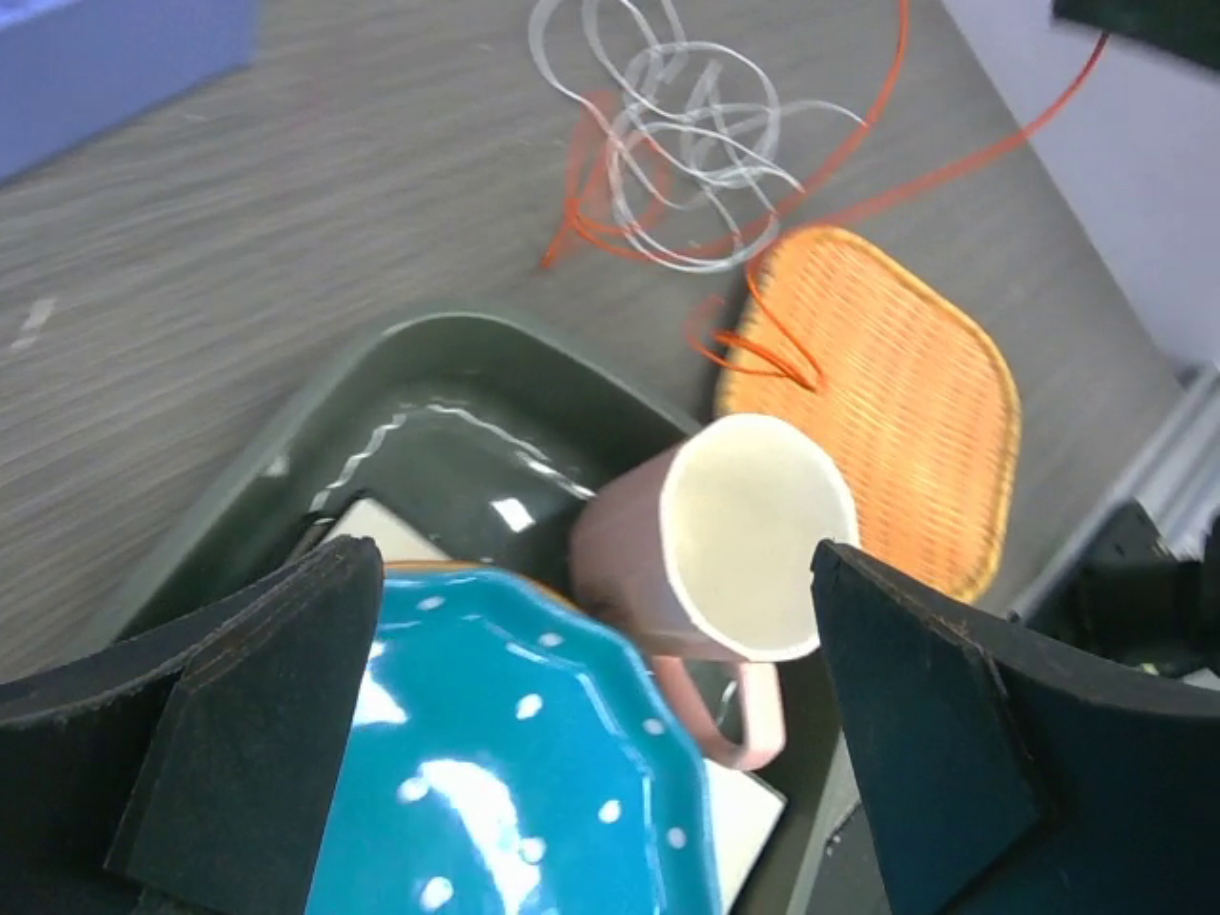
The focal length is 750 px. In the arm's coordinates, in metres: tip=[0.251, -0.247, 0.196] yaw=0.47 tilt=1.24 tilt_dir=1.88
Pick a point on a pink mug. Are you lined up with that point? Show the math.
Pink mug: pixel (696, 553)
Going straight down, the gripper lands at: (461, 616)
Offset right in the picture ≈ 0.077 m
Offset up in the picture ≈ 0.023 m
Picture right, in the arm's axes = (cos(yaw), sin(yaw)) = (cos(0.47), sin(0.47)) = (0.892, 0.453)
Picture up, in the arm's axes = (-sin(yaw), cos(yaw)) = (-0.453, 0.892)
Move = offset right × picture right + offset up × picture up = 0.077 × (0.892, 0.453) + 0.023 × (-0.453, 0.892) = (0.058, 0.055) m
Target = tip + move = (0.251, -0.247) + (0.058, 0.055) = (0.309, -0.192) m
Distance to move = √(0.058² + 0.055²) = 0.080 m
Lined up (within 0.02 m)? 0.080 ≥ 0.02, so no
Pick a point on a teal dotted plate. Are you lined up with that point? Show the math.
Teal dotted plate: pixel (515, 761)
Going straight down, the gripper lands at: (461, 616)
Offset right in the picture ≈ 0.023 m
Offset up in the picture ≈ -0.045 m
Picture right, in the arm's axes = (cos(yaw), sin(yaw)) = (cos(0.47), sin(0.47)) = (0.892, 0.453)
Picture up, in the arm's axes = (-sin(yaw), cos(yaw)) = (-0.453, 0.892)
Move = offset right × picture right + offset up × picture up = 0.023 × (0.892, 0.453) + (-0.045) × (-0.453, 0.892) = (0.041, -0.030) m
Target = tip + move = (0.251, -0.247) + (0.041, -0.030) = (0.292, -0.277) m
Distance to move = √(0.041² + (-0.030)²) = 0.051 m
Lined up (within 0.02 m)? 0.051 ≥ 0.02, so no
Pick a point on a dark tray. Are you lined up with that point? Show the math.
Dark tray: pixel (439, 365)
Going straight down, the gripper lands at: (461, 616)
Offset right in the picture ≈ -0.006 m
Offset up in the picture ≈ 0.105 m
Picture right, in the arm's axes = (cos(yaw), sin(yaw)) = (cos(0.47), sin(0.47)) = (0.892, 0.453)
Picture up, in the arm's axes = (-sin(yaw), cos(yaw)) = (-0.453, 0.892)
Move = offset right × picture right + offset up × picture up = -0.006 × (0.892, 0.453) + 0.105 × (-0.453, 0.892) = (-0.053, 0.091) m
Target = tip + move = (0.251, -0.247) + (-0.053, 0.091) = (0.198, -0.156) m
Distance to move = √((-0.053)² + 0.091²) = 0.105 m
Lined up (within 0.02 m)? 0.105 ≥ 0.02, so no
